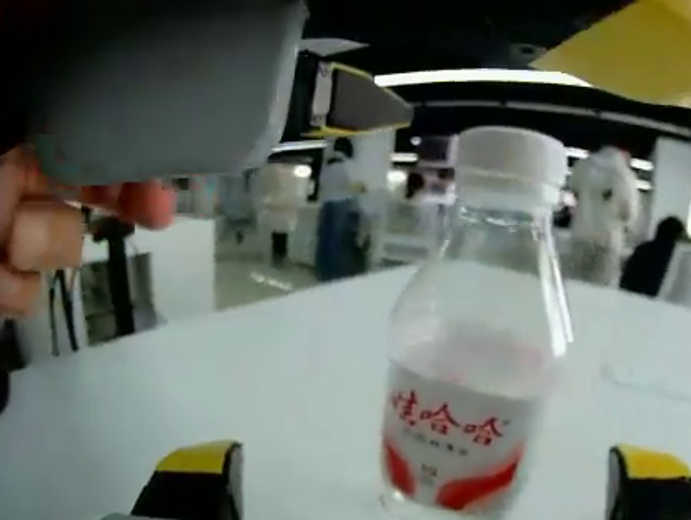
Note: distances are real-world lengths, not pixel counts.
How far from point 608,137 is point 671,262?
379.5 centimetres

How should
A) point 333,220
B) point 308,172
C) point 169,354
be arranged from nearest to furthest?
point 169,354 → point 333,220 → point 308,172

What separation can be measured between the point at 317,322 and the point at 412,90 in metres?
5.000

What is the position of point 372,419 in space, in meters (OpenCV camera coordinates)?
(0.016, 0.114, 0.236)

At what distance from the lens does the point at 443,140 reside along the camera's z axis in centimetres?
330.5

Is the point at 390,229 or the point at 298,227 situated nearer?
the point at 390,229

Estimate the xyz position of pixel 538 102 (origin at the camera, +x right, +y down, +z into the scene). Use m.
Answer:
(2.479, -2.238, 3.954)

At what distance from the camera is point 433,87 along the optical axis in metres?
4.518

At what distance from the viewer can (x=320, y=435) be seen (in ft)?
0.703

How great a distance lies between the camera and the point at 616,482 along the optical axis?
0.190 feet

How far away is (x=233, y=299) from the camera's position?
2.880 meters

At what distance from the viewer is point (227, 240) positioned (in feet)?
14.805

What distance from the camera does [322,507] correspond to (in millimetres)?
152

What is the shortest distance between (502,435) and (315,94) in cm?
11.8

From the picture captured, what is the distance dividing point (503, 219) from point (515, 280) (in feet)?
0.052

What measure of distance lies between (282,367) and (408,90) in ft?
16.815

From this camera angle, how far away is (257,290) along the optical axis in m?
3.153

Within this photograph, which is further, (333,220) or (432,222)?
(333,220)

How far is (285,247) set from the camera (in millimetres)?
4300

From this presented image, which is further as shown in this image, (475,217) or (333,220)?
(333,220)

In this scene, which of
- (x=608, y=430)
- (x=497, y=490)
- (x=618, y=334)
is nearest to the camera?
(x=497, y=490)

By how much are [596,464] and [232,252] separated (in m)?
4.593

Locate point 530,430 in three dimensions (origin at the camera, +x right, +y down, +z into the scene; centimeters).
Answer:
(4.5, 4.3, 7.3)
